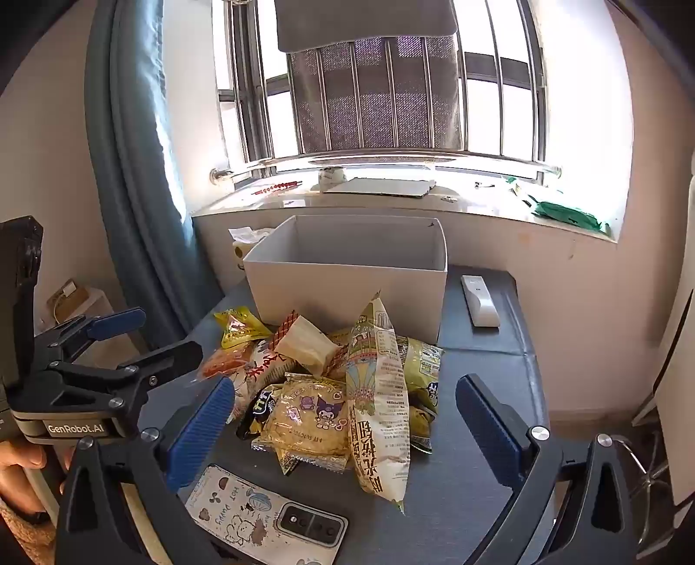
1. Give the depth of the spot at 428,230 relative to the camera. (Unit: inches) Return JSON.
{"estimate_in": 18.7}
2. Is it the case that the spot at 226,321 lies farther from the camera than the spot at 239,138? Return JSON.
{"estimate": false}
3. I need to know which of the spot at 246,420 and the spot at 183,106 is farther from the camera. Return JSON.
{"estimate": "spot at 183,106"}
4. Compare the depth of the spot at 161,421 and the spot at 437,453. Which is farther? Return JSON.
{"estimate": "spot at 161,421"}
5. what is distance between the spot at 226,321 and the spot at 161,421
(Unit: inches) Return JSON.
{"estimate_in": 7.4}
